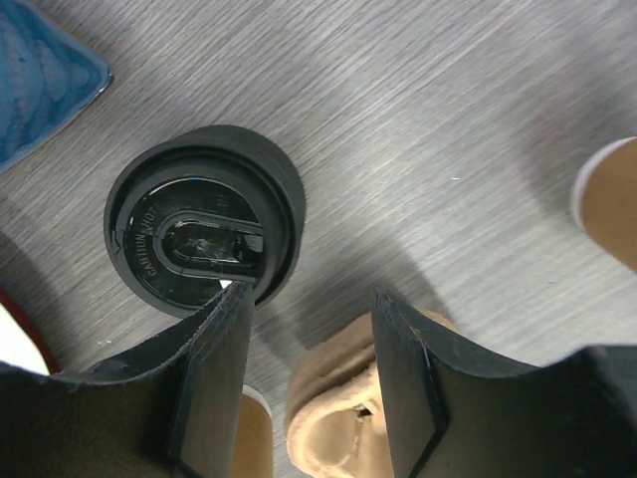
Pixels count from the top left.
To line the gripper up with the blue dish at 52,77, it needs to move 12 centimeters to the left.
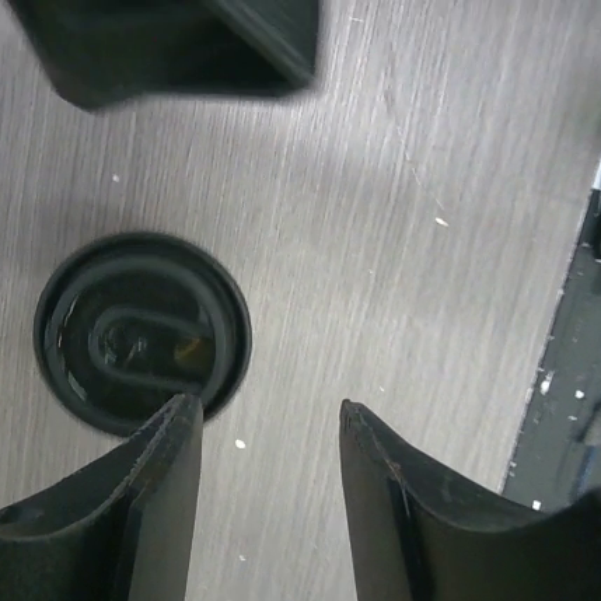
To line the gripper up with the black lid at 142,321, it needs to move 5 centimeters to the left.
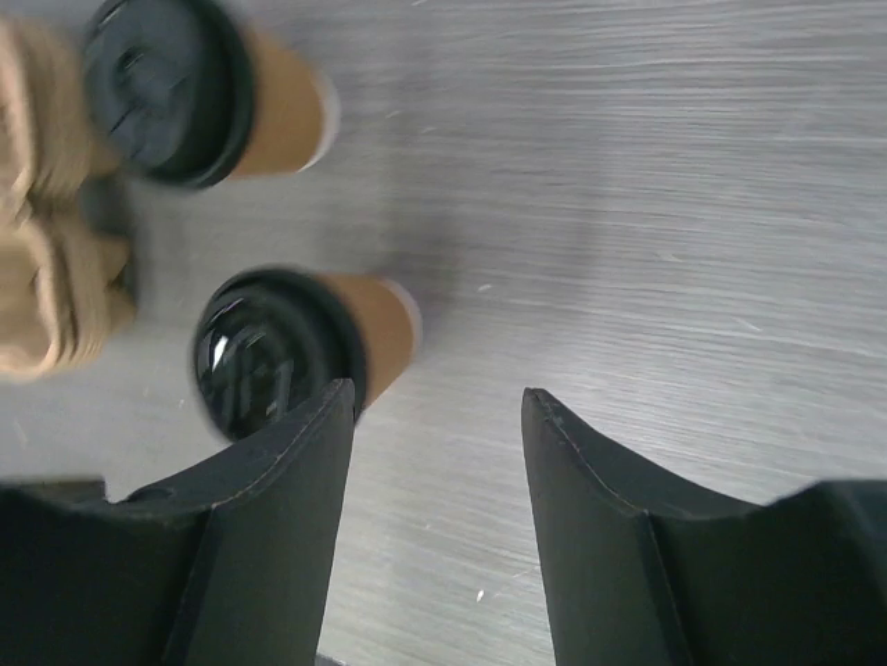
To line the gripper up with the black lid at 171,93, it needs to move 11 centimeters to the left.
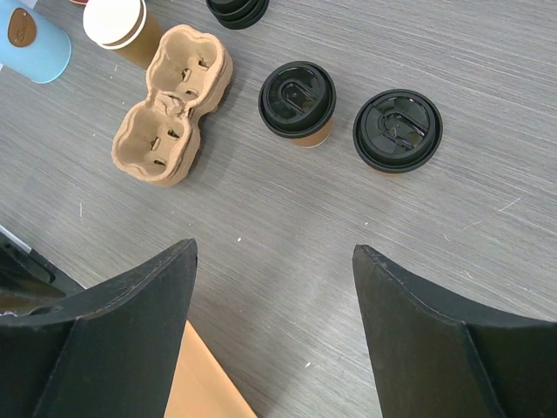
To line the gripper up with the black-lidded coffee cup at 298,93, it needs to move 2 centimeters to the right.
